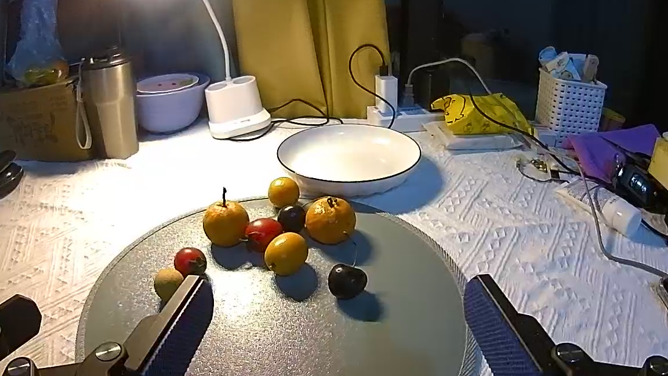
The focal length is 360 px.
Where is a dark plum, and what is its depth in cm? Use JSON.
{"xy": [346, 279], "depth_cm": 25.1}
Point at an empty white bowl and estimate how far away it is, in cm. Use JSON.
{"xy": [349, 157], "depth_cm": 47.5}
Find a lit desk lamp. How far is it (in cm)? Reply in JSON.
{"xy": [233, 113], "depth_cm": 57.8}
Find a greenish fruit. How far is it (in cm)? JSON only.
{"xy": [167, 282], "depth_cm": 24.1}
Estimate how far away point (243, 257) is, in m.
0.30
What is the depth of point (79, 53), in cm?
49.5
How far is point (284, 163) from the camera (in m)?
0.43
